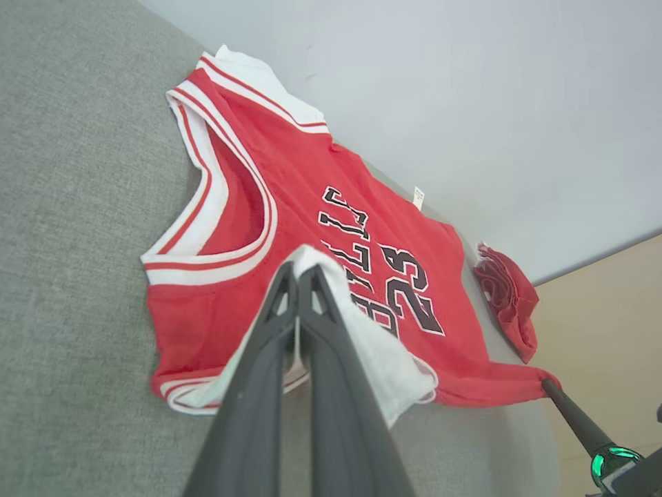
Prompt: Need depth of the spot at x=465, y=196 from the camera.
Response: Close to 87.0 centimeters.

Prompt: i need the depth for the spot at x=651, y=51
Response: It's 64.5 centimeters away.

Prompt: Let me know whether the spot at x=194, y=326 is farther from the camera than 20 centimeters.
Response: No.

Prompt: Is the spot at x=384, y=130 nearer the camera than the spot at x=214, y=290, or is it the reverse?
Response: Closer: the spot at x=214, y=290

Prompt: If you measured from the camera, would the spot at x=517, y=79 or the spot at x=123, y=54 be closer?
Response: I'd say the spot at x=123, y=54.

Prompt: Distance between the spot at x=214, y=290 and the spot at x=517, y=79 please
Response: About 69.4 centimeters.

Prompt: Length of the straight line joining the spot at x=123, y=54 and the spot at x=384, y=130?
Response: Around 50.8 centimeters, point to point.

